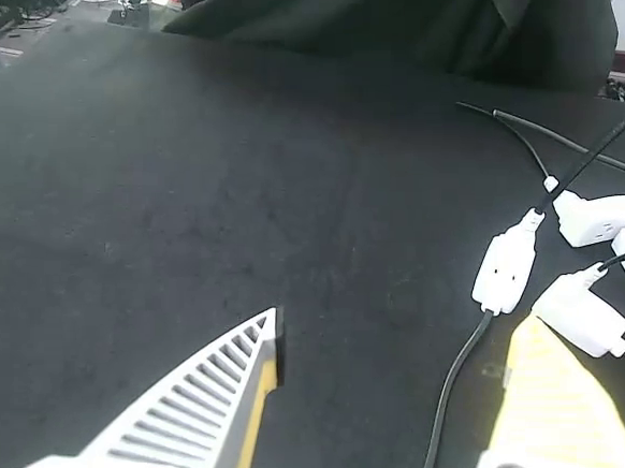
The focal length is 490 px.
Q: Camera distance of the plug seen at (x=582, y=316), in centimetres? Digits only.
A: 29.9
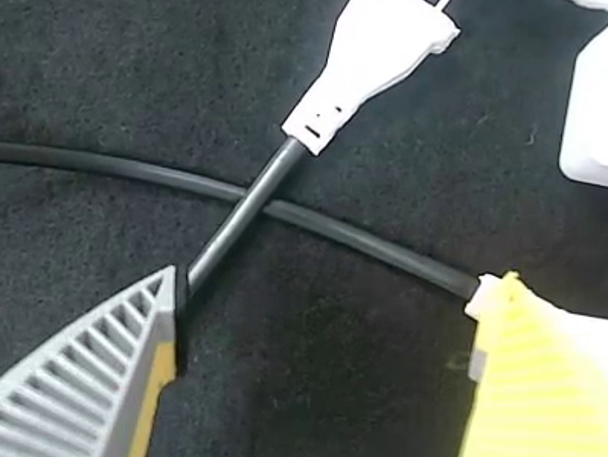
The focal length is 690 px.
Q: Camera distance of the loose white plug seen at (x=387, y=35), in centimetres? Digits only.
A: 14.1
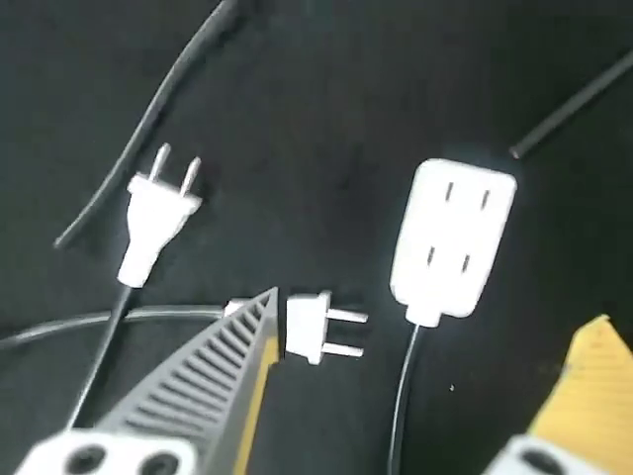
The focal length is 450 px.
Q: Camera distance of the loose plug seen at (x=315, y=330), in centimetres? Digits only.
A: 16.2
